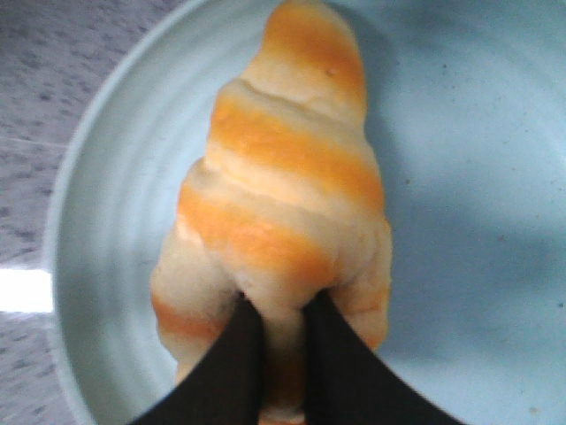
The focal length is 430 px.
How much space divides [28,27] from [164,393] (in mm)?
131

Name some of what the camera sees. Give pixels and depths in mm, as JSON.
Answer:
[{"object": "pale blue plate", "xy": [107, 222], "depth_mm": 140}, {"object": "bread", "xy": [283, 177], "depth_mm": 107}]

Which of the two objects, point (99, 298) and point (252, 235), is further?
point (99, 298)

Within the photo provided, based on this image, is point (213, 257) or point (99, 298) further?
point (99, 298)

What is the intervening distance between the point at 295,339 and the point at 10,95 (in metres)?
0.125

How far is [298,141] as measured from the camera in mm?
111

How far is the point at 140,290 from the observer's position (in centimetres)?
14.8

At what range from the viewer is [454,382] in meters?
0.161

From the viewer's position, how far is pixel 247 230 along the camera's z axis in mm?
102

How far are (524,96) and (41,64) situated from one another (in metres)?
0.163

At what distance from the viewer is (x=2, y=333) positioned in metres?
0.153

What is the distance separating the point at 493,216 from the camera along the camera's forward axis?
0.514ft

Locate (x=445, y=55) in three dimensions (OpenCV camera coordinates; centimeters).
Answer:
(5.3, -5.0, 14.6)

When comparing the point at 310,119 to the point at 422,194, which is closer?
the point at 310,119

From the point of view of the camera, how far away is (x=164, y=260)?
4.68 inches

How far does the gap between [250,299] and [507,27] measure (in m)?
0.116

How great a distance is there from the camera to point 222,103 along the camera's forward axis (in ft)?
0.389

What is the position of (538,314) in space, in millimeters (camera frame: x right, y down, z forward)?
(92, 41, 160)
